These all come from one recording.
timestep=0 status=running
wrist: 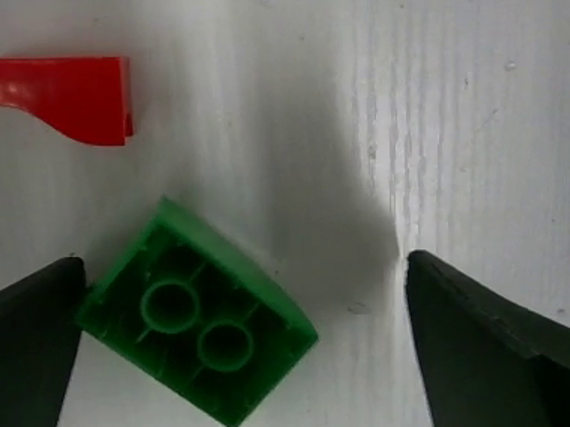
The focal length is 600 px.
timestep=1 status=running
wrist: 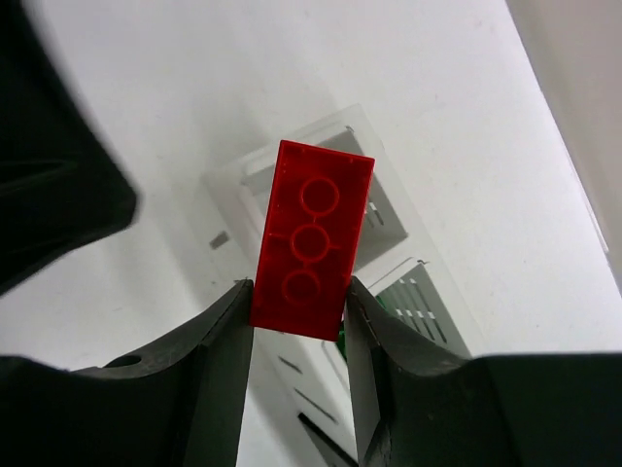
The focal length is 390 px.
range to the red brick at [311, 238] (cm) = 12.6
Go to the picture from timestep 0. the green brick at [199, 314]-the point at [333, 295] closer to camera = green brick at [199, 314]
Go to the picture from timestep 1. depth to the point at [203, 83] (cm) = 33.1
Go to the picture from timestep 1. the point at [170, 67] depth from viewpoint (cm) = 32.2
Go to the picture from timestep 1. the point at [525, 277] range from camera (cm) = 44.6
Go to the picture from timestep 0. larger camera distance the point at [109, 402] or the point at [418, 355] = point at [109, 402]
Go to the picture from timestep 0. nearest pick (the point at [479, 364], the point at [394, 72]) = point at [479, 364]
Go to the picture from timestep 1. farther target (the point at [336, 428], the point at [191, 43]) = point at [191, 43]
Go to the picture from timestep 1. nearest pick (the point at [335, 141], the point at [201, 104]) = point at [335, 141]
